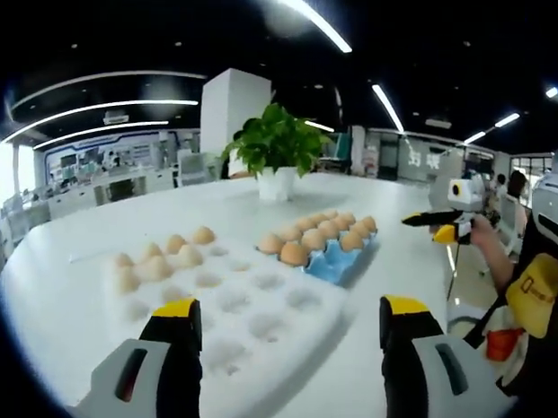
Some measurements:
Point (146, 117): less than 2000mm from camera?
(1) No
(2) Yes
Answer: 1
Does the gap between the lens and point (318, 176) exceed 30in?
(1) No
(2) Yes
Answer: 2
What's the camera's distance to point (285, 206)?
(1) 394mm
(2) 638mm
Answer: 2
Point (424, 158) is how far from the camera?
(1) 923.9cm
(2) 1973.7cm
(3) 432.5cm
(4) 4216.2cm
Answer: 3
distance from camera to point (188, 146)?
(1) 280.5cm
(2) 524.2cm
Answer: 2
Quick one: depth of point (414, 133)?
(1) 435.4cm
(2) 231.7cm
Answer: 1
